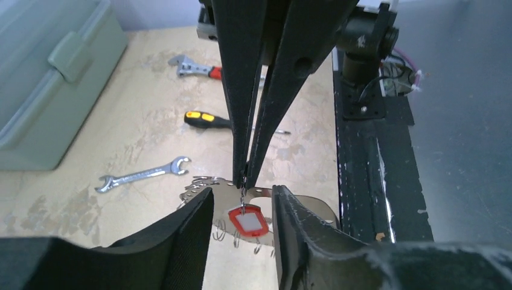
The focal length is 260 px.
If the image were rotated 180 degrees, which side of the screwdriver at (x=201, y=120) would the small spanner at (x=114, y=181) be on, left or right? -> Right
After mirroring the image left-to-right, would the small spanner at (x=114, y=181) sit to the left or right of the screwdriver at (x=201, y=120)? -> Right
